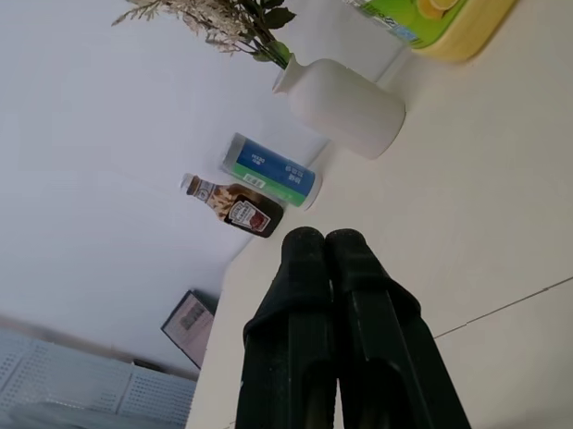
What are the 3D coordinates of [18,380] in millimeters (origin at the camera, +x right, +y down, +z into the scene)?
(-888, 552, 1195)

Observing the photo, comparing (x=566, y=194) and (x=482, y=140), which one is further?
(x=482, y=140)

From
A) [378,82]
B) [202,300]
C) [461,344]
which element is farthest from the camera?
[202,300]

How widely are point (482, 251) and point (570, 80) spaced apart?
11.7 centimetres

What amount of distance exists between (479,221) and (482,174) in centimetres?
3.8

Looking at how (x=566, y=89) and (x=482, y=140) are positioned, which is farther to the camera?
(x=482, y=140)

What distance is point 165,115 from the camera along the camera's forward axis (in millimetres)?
607

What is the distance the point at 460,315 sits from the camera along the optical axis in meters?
0.221

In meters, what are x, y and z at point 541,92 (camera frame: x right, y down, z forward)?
(0.167, -0.080, 0.238)

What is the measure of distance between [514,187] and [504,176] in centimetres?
1.4

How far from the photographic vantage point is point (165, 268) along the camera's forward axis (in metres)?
0.926

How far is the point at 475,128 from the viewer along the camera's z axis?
28.2 centimetres

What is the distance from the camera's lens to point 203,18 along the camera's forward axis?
0.327 metres

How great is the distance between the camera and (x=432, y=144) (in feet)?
1.073

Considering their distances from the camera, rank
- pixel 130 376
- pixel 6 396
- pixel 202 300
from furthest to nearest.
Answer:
1. pixel 130 376
2. pixel 6 396
3. pixel 202 300

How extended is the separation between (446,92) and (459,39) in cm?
4.9

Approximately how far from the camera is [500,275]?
0.208 metres

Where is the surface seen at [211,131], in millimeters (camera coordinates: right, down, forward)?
(-127, -141, 621)

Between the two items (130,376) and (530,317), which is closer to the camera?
(530,317)

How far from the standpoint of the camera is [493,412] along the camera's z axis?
17.9cm

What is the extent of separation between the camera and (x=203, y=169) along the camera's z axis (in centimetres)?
68.3
